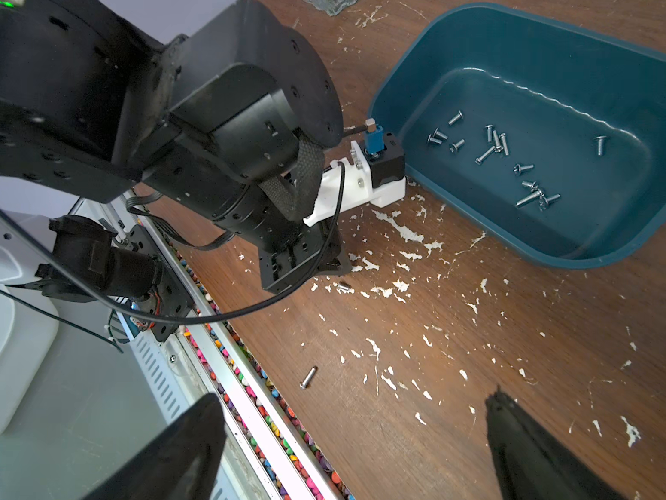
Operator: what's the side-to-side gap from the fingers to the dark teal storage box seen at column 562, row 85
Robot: With respect to the gripper tips, the lateral displacement of the dark teal storage box is 0.197 m to the right.
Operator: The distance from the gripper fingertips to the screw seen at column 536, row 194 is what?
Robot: The straight-line distance between the gripper tips and the screw seen at column 536, row 194 is 0.267 m.
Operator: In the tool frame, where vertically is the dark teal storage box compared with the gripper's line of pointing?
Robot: The up/down offset of the dark teal storage box from the tool axis, in the end effector's frame, is 0.094 m up.
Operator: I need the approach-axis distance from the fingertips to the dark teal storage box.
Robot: Only counting the approach direction, the dark teal storage box is forward of the fingertip plane by 0.247 m.
